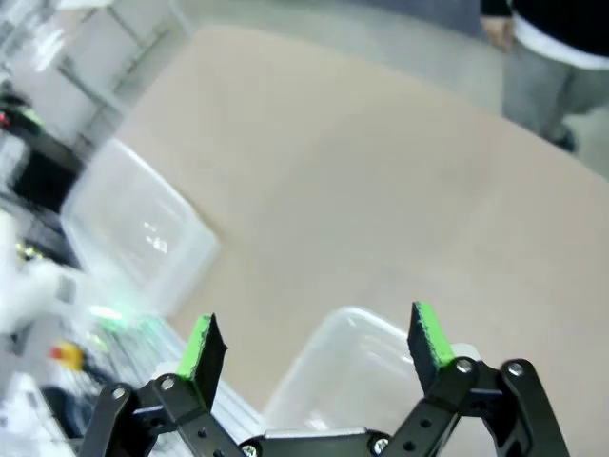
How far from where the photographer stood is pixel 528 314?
0.389 m

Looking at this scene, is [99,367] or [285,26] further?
[285,26]

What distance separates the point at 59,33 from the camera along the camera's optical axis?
4.549ft

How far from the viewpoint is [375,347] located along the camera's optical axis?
44.7 cm

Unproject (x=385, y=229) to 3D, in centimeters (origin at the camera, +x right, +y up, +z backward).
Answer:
(11.7, 0.8, -49.4)

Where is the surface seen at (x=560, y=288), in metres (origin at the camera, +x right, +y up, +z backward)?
(0.353, -0.074, -0.382)

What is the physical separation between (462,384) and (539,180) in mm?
483

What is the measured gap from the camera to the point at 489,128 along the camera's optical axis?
48.7 centimetres

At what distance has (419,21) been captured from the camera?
1517mm

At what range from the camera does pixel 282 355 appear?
1.598 feet

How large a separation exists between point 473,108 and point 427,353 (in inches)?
20.85

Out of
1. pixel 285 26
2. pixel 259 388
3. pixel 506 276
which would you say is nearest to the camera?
pixel 506 276

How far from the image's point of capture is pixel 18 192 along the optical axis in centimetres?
139.7

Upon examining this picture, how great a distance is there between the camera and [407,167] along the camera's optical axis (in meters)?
0.513

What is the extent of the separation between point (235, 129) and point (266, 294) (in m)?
0.333

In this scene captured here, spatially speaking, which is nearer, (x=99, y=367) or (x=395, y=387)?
(x=395, y=387)

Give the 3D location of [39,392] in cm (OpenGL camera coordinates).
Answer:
(-76.2, -45.1, -70.4)

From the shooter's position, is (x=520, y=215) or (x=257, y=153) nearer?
(x=520, y=215)

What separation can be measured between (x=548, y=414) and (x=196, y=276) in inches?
22.45

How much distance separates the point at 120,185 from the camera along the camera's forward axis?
722mm

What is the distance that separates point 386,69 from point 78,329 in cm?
89.6

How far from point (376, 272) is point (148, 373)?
59.0cm

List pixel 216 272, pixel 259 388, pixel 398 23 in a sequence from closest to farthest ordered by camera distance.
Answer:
1. pixel 259 388
2. pixel 216 272
3. pixel 398 23
